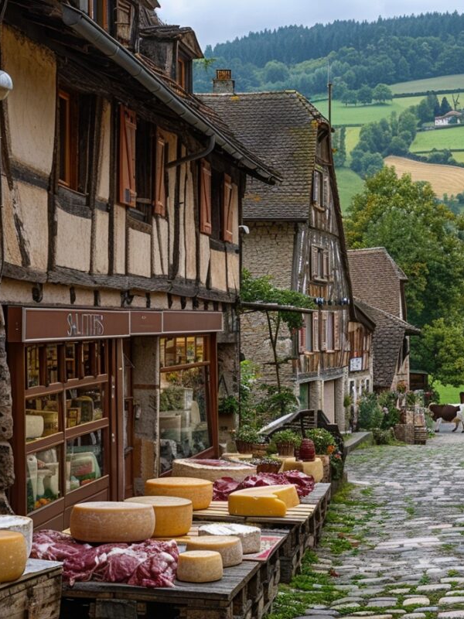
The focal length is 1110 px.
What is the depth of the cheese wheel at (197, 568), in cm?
810.9
